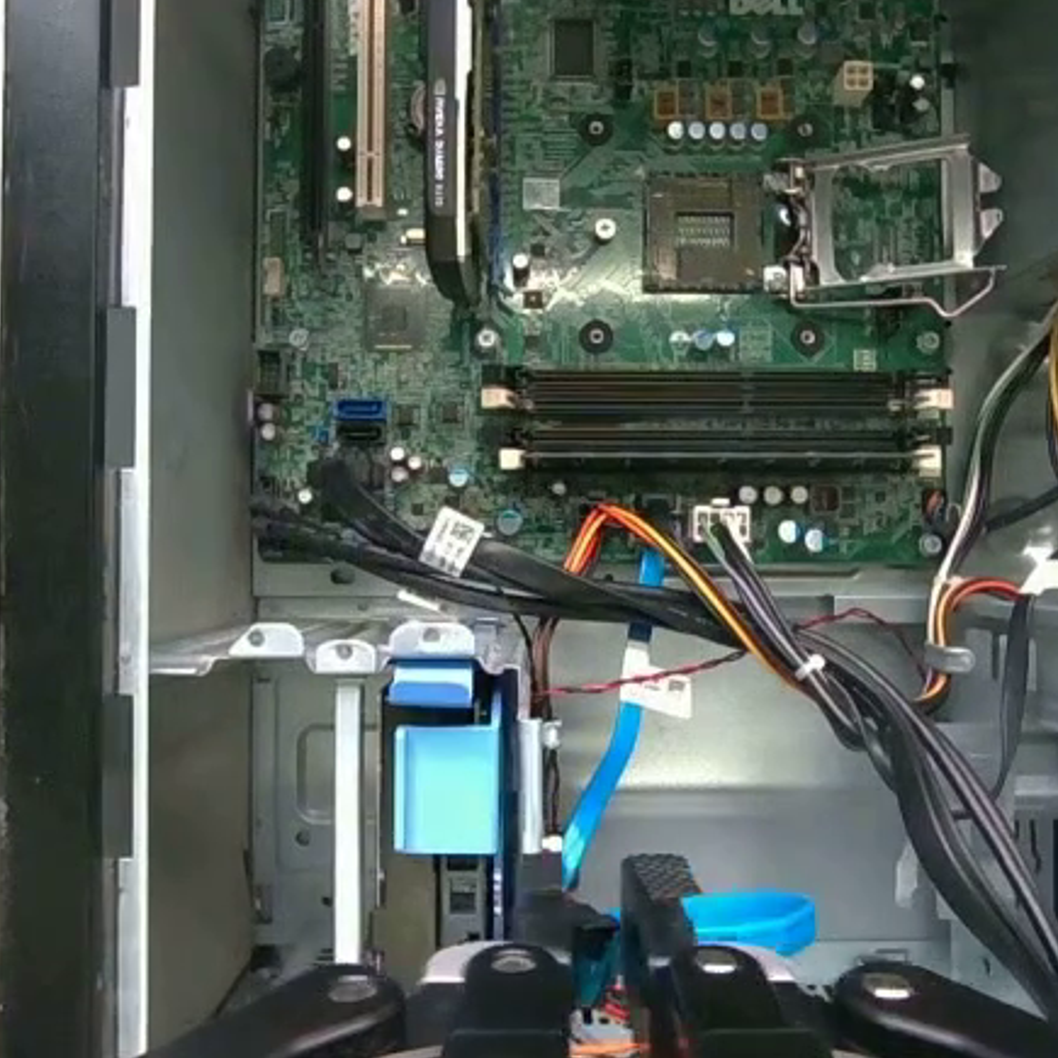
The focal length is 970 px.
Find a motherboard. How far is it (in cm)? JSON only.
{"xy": [538, 142], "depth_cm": 34.5}
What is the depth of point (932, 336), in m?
0.341
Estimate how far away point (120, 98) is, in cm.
18.9
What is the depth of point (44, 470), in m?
0.183
